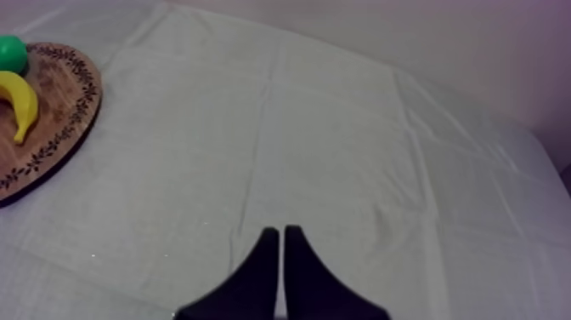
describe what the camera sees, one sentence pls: A pale, creased cloth covers most of the view, with a round brown wooden board holding a yellow banana and a green object at the left edge, and dark gripper fingers at the bottom.
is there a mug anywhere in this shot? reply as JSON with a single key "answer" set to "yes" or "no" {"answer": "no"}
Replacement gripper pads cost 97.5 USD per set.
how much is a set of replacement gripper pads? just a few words 97.5 USD
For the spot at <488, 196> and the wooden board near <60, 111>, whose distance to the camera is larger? The spot at <488, 196>.
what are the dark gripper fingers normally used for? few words grasping and holding objects
